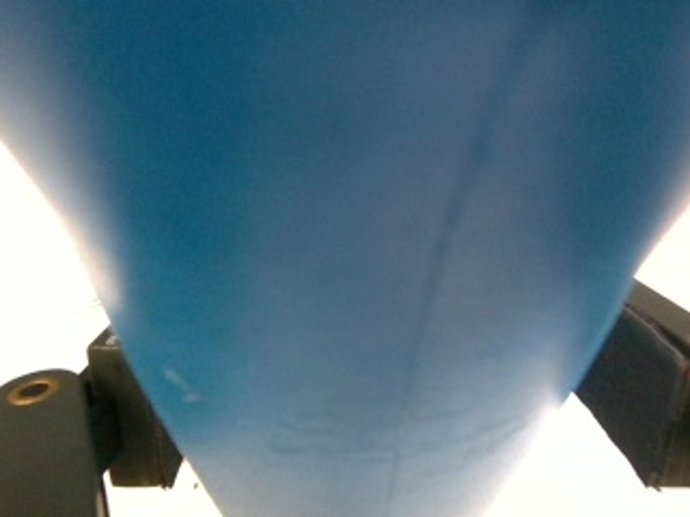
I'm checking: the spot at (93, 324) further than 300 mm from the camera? nope
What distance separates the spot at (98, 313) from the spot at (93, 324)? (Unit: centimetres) 0.5 cm
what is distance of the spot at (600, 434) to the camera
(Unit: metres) 0.152 m
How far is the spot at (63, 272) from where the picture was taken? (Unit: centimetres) 19.2 cm
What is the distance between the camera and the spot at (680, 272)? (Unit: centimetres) 19.6 cm
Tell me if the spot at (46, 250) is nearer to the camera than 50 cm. yep
